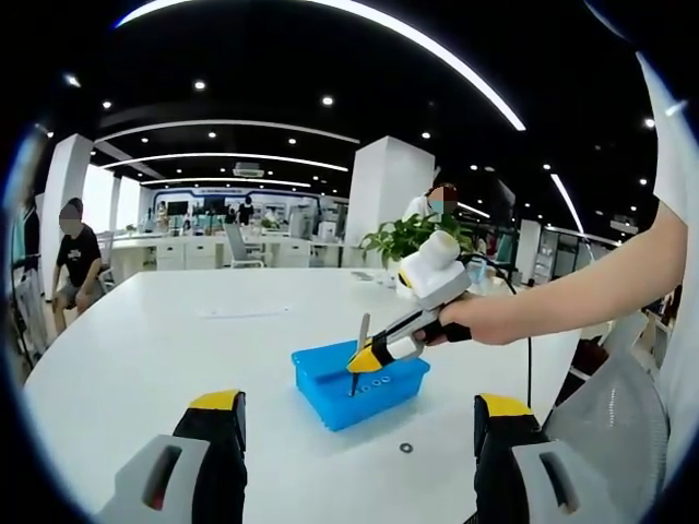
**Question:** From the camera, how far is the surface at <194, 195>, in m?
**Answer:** 4.193 m

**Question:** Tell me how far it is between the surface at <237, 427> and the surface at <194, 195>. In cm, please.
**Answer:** 612.5 cm

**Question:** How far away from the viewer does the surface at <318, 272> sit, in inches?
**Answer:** 43.8 in

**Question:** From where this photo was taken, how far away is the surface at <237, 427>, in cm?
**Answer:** 7.1 cm

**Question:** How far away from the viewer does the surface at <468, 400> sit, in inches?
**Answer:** 12.1 in

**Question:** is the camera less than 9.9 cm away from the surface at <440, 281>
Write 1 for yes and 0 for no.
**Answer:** 0

